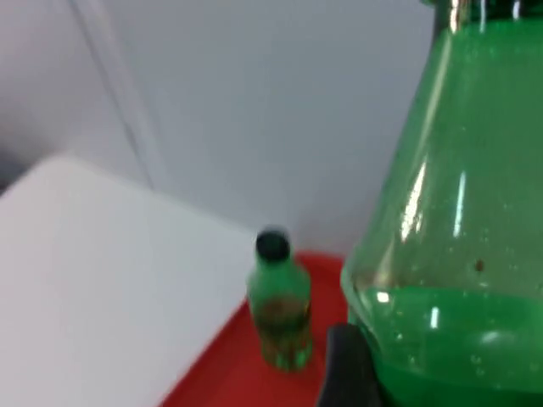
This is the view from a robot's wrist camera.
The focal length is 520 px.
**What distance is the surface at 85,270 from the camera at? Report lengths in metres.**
Approximately 0.733 m.

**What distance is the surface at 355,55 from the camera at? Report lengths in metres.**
Approximately 0.417 m.

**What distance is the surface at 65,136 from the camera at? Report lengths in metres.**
Approximately 0.819 m.

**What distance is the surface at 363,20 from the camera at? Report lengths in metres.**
Approximately 0.391 m.

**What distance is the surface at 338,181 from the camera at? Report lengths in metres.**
Approximately 0.552 m.

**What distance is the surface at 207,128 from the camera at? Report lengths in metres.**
Approximately 0.600 m.

